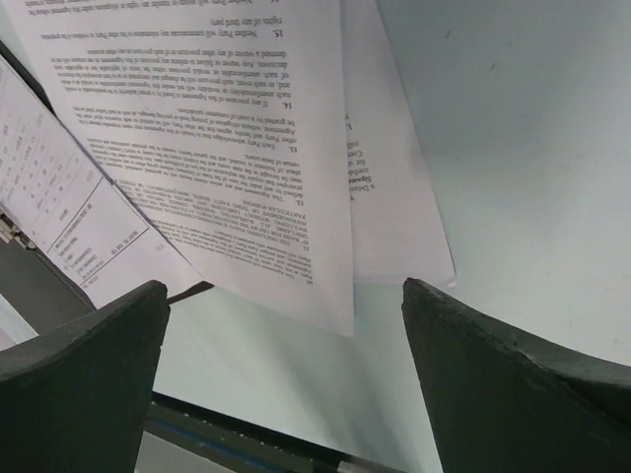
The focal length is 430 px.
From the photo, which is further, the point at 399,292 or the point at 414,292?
the point at 399,292

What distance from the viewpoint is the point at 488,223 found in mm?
181

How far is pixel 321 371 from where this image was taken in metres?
0.316

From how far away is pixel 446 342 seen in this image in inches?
4.39

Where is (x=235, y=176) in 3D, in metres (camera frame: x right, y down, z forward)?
(-0.045, -0.033, 0.232)

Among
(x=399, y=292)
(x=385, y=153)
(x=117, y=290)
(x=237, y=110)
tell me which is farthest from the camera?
(x=117, y=290)

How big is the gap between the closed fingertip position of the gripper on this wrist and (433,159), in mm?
80

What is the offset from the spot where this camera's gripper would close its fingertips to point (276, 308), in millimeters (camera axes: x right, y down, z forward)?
(-16, 32, 143)

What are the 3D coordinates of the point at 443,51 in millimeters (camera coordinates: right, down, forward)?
(43, -63, 149)

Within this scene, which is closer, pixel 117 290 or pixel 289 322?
pixel 289 322

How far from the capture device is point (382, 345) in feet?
0.865

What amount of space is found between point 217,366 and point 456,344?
0.341 meters

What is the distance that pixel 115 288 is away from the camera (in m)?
0.397

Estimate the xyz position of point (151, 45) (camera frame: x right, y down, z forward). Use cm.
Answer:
(-8.1, -9.4, 20.3)

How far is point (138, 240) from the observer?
0.319 meters

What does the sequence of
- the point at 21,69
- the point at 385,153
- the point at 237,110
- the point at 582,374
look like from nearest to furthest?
the point at 582,374 → the point at 385,153 → the point at 237,110 → the point at 21,69

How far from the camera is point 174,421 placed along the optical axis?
59.2 cm

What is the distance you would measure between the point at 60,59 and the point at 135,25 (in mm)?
72

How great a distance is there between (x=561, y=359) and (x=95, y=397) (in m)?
0.095

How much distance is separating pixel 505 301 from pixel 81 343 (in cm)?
17.9

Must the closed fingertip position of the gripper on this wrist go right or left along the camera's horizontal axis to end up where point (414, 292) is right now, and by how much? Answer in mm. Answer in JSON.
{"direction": "right", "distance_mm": 43}

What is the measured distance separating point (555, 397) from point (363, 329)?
0.648 feet

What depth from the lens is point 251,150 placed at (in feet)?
0.703

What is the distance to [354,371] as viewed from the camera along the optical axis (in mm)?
297

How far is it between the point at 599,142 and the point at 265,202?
0.150m

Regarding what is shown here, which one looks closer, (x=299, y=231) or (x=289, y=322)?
(x=299, y=231)

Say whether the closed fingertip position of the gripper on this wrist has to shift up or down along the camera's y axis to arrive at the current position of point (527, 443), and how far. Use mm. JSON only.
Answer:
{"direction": "down", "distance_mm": 18}
